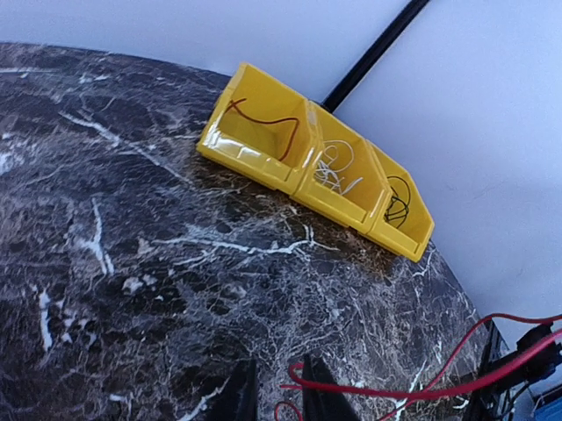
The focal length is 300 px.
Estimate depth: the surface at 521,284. 51.8 centimeters
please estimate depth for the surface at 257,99 43.2 centimeters
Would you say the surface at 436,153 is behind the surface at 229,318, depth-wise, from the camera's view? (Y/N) Y
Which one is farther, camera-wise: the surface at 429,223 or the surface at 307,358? The surface at 429,223
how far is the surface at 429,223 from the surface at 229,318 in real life 35.1 centimeters
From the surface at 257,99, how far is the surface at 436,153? 47.4 centimeters
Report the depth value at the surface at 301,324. 26.4 centimeters
